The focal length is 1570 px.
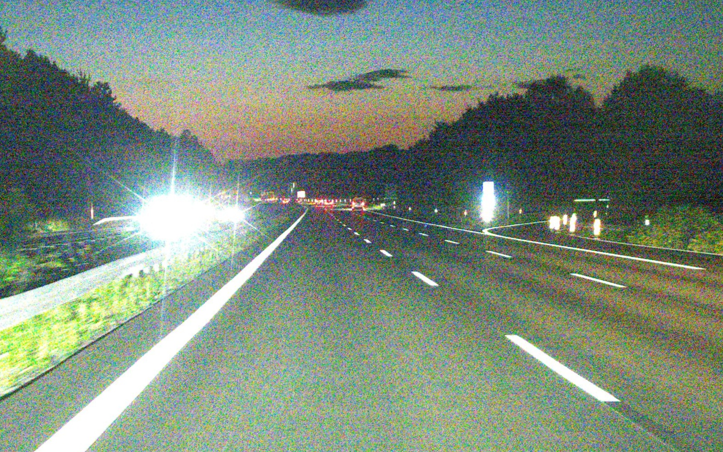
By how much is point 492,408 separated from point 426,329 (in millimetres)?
8034

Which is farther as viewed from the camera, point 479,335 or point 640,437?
point 479,335

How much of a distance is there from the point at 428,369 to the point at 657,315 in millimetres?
9020

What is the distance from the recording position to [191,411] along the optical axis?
11.9 m

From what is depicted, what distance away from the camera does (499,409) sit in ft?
39.9

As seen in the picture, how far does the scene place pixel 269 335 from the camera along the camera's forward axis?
18693mm

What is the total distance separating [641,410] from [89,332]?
24.7 feet

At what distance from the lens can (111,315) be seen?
70.9ft

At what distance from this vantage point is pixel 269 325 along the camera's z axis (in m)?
20.4

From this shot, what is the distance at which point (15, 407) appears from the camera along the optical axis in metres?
11.9

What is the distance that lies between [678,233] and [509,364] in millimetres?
50249

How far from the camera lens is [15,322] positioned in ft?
49.1

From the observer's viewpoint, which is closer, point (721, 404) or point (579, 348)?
point (721, 404)

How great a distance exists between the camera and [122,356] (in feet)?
52.8

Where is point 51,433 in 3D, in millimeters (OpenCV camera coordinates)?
(-2118, 1411, 10696)

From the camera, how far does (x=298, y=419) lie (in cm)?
1152

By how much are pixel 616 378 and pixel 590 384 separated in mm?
646

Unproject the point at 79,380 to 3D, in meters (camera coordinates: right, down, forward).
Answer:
(-2.49, 1.36, 13.84)

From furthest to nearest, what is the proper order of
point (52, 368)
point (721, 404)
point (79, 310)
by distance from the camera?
point (79, 310)
point (52, 368)
point (721, 404)

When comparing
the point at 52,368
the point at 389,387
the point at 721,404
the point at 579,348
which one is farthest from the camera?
the point at 579,348

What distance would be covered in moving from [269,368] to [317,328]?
4979mm

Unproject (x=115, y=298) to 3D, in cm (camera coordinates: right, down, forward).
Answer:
(-368, 108, 2339)

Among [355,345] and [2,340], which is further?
[355,345]
